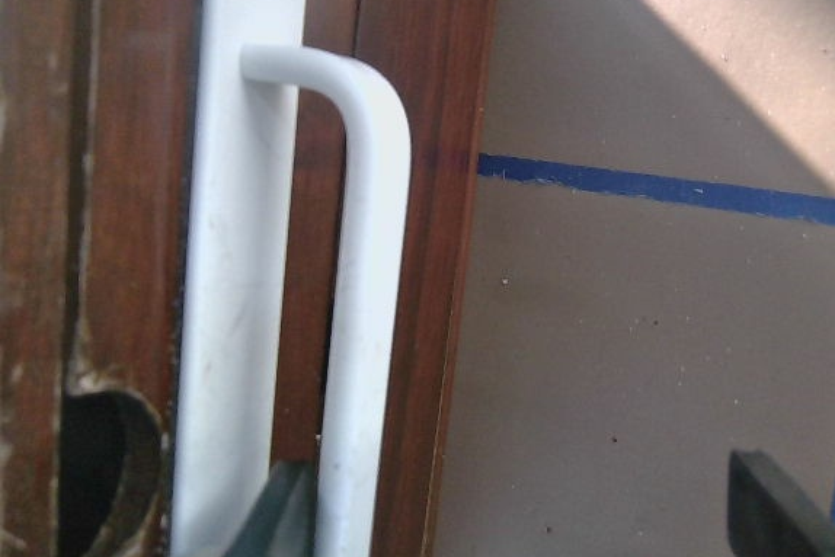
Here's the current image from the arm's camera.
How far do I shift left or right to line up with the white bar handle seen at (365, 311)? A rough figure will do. Left: 3 centimetres.
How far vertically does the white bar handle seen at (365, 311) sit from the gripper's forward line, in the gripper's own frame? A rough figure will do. Up: 5 centimetres.
